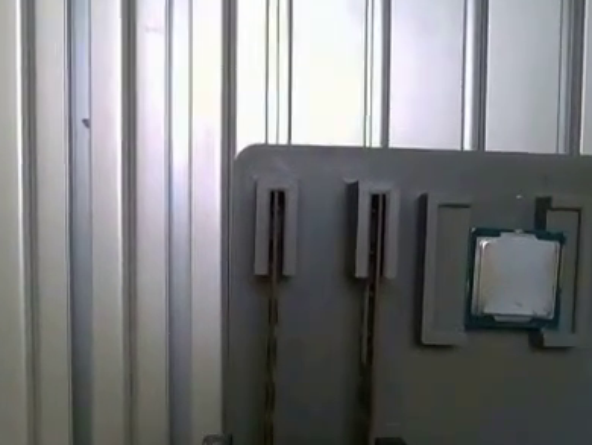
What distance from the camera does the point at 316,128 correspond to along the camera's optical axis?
0.797 feet

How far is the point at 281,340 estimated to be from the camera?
0.766ft

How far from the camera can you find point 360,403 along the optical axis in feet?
0.768

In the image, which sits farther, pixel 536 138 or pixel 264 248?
pixel 536 138

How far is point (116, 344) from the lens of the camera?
23.6cm

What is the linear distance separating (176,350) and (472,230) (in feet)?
0.410

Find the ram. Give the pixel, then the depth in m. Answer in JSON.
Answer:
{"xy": [272, 354], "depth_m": 0.230}

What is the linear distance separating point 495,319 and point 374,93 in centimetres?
10.0

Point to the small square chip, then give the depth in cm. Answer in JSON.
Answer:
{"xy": [516, 277], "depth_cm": 22.8}

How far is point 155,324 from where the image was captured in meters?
0.237

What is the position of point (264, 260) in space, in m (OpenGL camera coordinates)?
(-0.011, -0.014, -0.214)

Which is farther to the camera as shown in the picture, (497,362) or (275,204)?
(497,362)

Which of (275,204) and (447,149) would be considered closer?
(275,204)

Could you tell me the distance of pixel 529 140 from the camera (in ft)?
0.816

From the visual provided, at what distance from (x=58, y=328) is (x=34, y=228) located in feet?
0.136

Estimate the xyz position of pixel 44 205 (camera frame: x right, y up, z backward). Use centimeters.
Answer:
(-10.1, 0.7, -23.5)

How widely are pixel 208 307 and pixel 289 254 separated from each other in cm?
4.7

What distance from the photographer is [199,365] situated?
0.780 ft

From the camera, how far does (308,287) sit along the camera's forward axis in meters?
0.234
